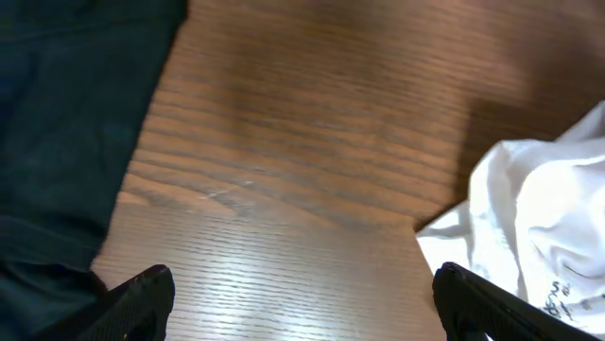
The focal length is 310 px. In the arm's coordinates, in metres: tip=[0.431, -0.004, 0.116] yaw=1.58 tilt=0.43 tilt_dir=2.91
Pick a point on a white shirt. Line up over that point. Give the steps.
White shirt: at (539, 227)
Where the gripper would land: (284, 211)
Gap right in the image ≈ 0.154 m
Gap up in the image ≈ -0.003 m
Image right, in the arm's axes = (cos(yaw), sin(yaw)) = (cos(1.58), sin(1.58)) = (-0.009, 1.000)
Image up, in the arm's axes = (-sin(yaw), cos(yaw)) = (-1.000, -0.009)
Move = gap right × image right + gap up × image up = 0.154 × (-0.009, 1.000) + (-0.003) × (-1.000, -0.009) = (0.002, 0.154) m
Goal = tip + move = (0.431, -0.004) + (0.002, 0.154) = (0.433, 0.150) m
Length of the move = √(0.002² + 0.154²) = 0.154 m
Lined up before the move (within 0.02 m)? 0.154 ≥ 0.02, so no
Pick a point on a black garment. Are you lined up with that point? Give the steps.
Black garment: at (65, 123)
Where the gripper would land: (284, 211)
Gap right in the image ≈ -0.141 m
Gap up in the image ≈ 0.059 m
Image right, in the arm's axes = (cos(yaw), sin(yaw)) = (cos(1.58), sin(1.58)) = (-0.009, 1.000)
Image up, in the arm's axes = (-sin(yaw), cos(yaw)) = (-1.000, -0.009)
Move = gap right × image right + gap up × image up = -0.141 × (-0.009, 1.000) + 0.059 × (-1.000, -0.009) = (-0.058, -0.142) m
Goal = tip + move = (0.431, -0.004) + (-0.058, -0.142) = (0.373, -0.146) m
Length of the move = √((-0.058)² + (-0.142)²) = 0.153 m
Lined up (within 0.02 m)? 0.153 ≥ 0.02, so no
